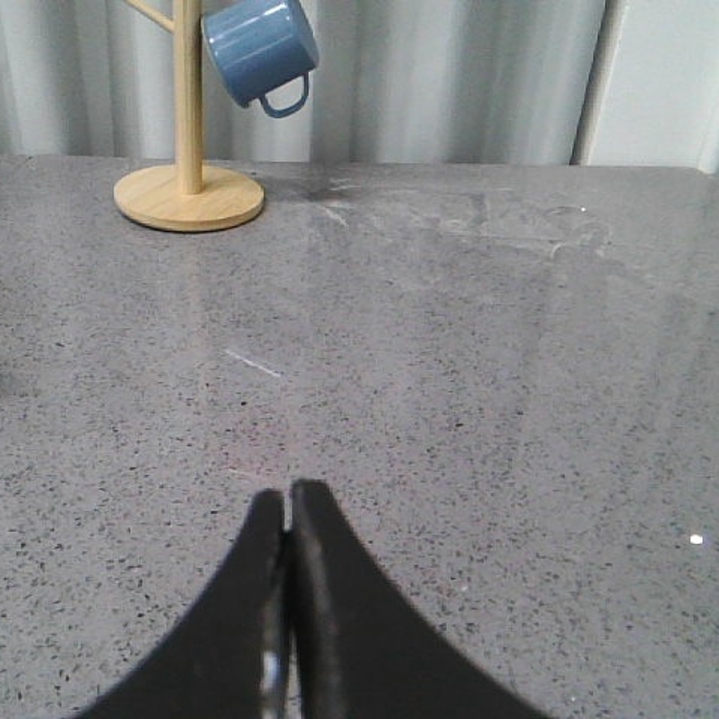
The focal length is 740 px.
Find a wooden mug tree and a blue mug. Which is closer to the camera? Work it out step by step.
Wooden mug tree: pixel (187, 195), depth ≈ 61.7 cm
Blue mug: pixel (261, 41), depth ≈ 52.7 cm
Compare the depths: 52.7 < 61.7
Closer to the camera: blue mug
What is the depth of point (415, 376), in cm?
42.1
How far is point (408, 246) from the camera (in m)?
0.58
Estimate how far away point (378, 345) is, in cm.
44.9
